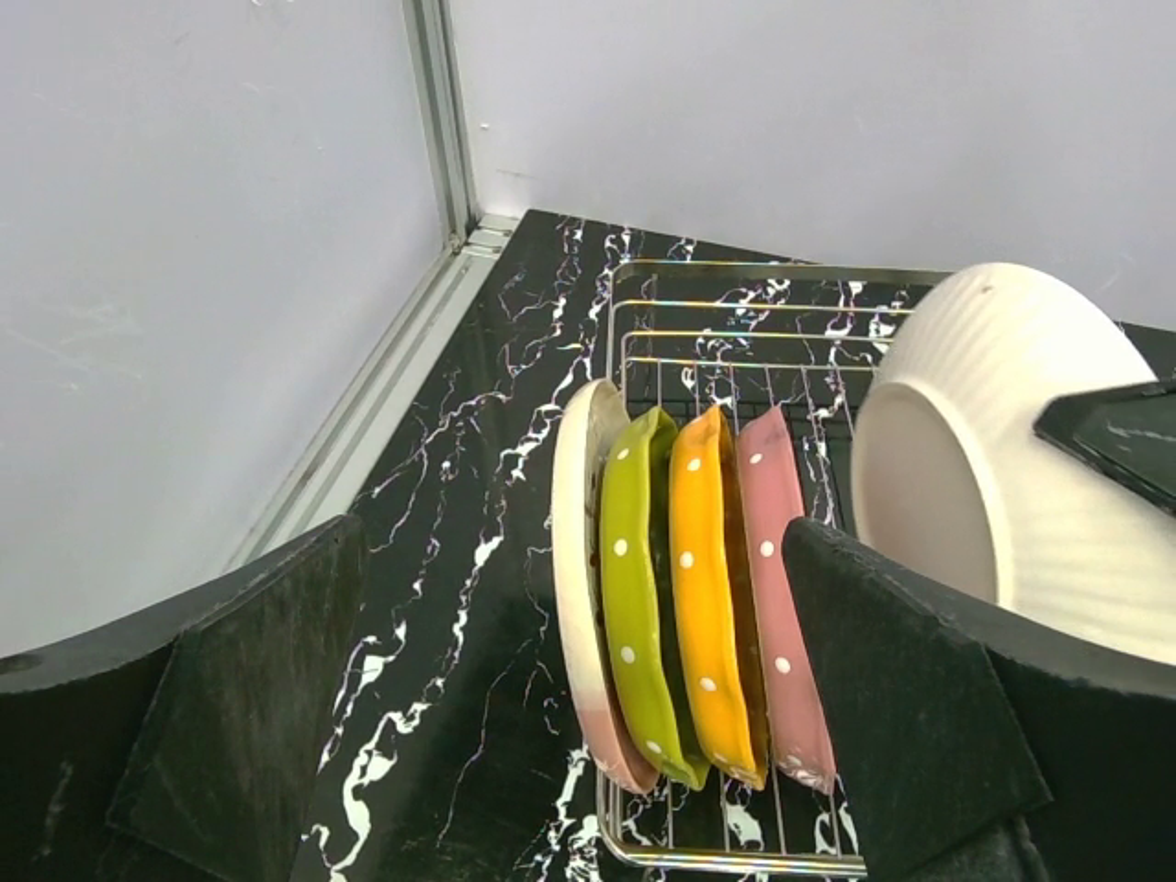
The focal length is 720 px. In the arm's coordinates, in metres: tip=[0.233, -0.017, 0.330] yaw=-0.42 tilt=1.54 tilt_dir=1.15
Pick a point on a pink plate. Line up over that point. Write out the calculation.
Pink plate: at (774, 500)
Going straight down, the gripper lands at: (582, 839)
Gap right in the picture ≈ 0.082 m
Gap up in the picture ≈ 0.098 m
Picture right, in the arm's axes = (cos(yaw), sin(yaw)) = (cos(-0.42), sin(-0.42)) = (0.913, -0.408)
Picture up, in the arm's axes = (-sin(yaw), cos(yaw)) = (0.408, 0.913)
Move = gap right * picture right + gap up * picture up = 0.082 * (0.913, -0.408) + 0.098 * (0.408, 0.913) = (0.115, 0.056) m
Goal = tip + move = (0.233, -0.017) + (0.115, 0.056) = (0.348, 0.039) m
Length of the move = sqrt(0.115^2 + 0.056^2) = 0.128 m
Lined up before moving (within 0.02 m)? 0.128 >= 0.02, so no
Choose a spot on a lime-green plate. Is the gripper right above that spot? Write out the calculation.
Lime-green plate: at (634, 497)
Going straight down, the gripper lands at: (582, 839)
Gap right in the picture ≈ 0.022 m
Gap up in the picture ≈ 0.101 m
Picture right, in the arm's axes = (cos(yaw), sin(yaw)) = (cos(-0.42), sin(-0.42)) = (0.913, -0.408)
Picture up, in the arm's axes = (-sin(yaw), cos(yaw)) = (0.408, 0.913)
Move = gap right * picture right + gap up * picture up = 0.022 * (0.913, -0.408) + 0.101 * (0.408, 0.913) = (0.061, 0.083) m
Goal = tip + move = (0.233, -0.017) + (0.061, 0.083) = (0.294, 0.066) m
Length of the move = sqrt(0.061^2 + 0.083^2) = 0.103 m
Lined up (within 0.02 m)? 0.103 >= 0.02, so no
